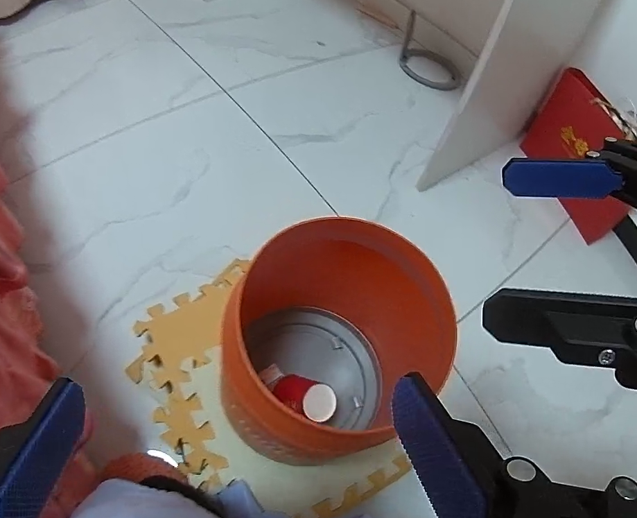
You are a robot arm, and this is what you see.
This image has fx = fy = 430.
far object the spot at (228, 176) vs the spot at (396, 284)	spot at (228, 176)
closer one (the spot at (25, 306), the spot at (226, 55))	spot at (25, 306)
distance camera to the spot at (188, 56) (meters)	1.102
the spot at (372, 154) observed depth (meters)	1.006
